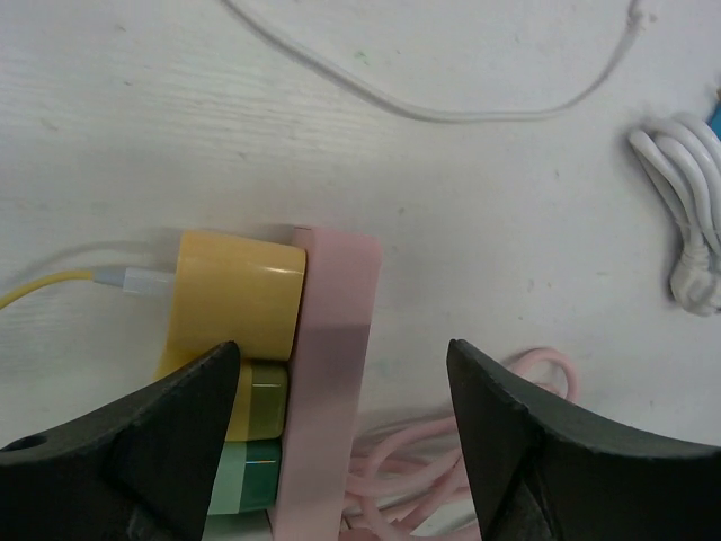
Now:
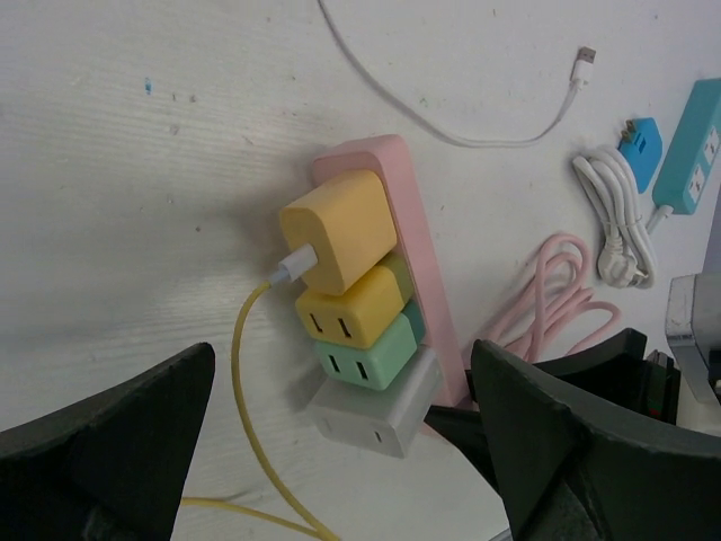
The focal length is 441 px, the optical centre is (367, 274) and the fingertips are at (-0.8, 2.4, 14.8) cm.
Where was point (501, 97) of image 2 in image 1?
[504, 46]
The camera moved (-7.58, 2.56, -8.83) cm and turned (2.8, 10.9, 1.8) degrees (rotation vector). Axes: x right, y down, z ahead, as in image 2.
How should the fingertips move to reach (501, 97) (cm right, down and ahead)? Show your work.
Match in image 1: (504, 46)
Lens distortion: small
Without the rotation = (504, 46) rotated by (-2.8, -10.9, -1.8) degrees = (408, 78)
Parallax in x = 408 − 501 = -93 px
Pixels from centre = 408 − 367 = 41 px
Depth = (focal length × move right − pixels from centre × move ahead) / parallax = (441 × (-7.58) − 41 × (-8.83)) / (-93) = (-3342.78 − (-362.03)) / (-93) = -2980.75 / (-93) = 32.1 cm
Right of the camera = (x − centre x) × depth / focal length = (501 − 367) × 32.1 / 441 = 9.8 cm
Down from the camera = (y − centre y) × depth / focal length = (97 − 274) × 32.1 / 441 = -12.9 cm
From the fingertips = (right, down, depth) − fingertips = (9.8, -12.9, 32.1) − (-0.8, 2.4, 14.8) = (10.6, -15.3, 17.3) cm
Between the fingers? no
